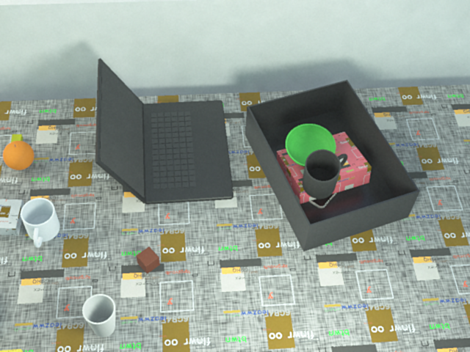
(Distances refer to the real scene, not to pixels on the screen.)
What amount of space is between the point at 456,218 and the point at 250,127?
590mm

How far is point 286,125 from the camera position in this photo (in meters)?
1.93

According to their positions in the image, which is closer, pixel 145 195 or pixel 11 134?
pixel 145 195

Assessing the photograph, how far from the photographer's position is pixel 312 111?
192.9 centimetres

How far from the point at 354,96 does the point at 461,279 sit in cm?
56.1

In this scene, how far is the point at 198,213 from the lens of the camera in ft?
5.73

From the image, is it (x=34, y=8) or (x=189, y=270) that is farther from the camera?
(x=34, y=8)

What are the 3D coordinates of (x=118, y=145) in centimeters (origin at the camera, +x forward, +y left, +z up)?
(171.2, 29.4, 7.7)

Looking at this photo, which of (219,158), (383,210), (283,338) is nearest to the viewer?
(283,338)

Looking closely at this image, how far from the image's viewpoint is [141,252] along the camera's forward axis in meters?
1.63

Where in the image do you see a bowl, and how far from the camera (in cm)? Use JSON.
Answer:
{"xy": [308, 141], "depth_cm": 178.9}

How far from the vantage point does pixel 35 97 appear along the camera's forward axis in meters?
2.04

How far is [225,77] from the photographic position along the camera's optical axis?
2.04 m

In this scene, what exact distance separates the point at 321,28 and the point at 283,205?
53.2 centimetres

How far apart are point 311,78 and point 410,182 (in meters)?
0.53

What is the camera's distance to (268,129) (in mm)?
1917

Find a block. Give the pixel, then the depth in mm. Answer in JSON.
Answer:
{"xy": [147, 259], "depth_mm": 1618}

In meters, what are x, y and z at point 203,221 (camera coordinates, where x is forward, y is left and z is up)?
(1.734, 0.080, -0.116)

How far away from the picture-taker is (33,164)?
181.9cm
